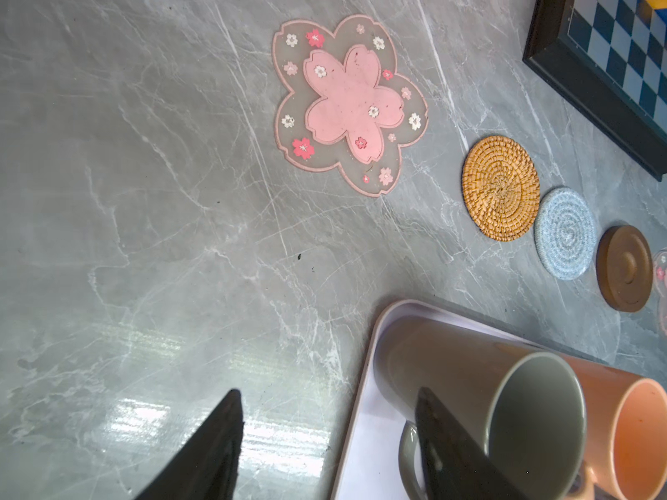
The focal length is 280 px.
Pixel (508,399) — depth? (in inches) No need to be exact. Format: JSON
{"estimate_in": 8}

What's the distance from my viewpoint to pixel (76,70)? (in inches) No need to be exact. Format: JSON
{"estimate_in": 7}

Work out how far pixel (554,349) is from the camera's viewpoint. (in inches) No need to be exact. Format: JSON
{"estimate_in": 13}

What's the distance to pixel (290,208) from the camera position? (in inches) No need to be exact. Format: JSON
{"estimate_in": 9}

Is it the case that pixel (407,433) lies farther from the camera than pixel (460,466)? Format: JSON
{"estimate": true}

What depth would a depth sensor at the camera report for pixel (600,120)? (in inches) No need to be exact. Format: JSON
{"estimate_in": 15}

